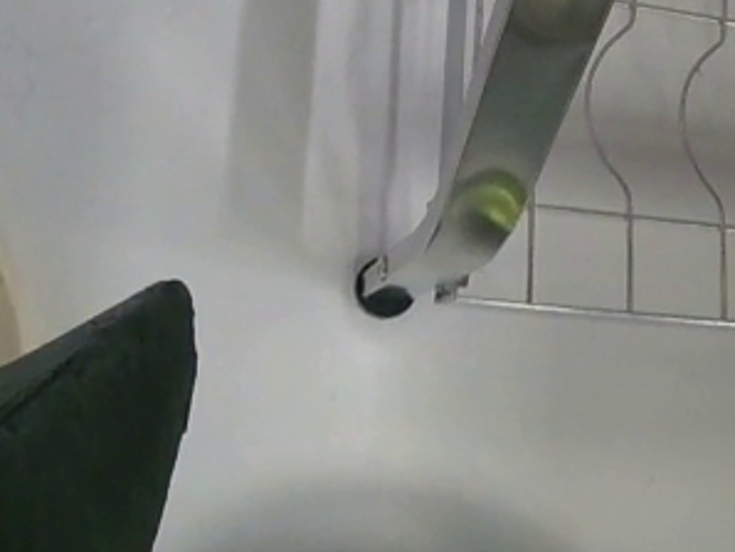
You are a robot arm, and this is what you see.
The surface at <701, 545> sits 38.2 cm from the camera.
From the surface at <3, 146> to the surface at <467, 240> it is 20.2 cm.
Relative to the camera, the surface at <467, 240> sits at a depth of 23.9 cm.
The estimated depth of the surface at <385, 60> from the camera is 38.6 cm.
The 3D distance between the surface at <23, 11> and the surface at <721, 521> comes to 33.7 cm.
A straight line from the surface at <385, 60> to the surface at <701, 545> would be 23.4 cm long.
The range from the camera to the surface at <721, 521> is 38.5 cm.
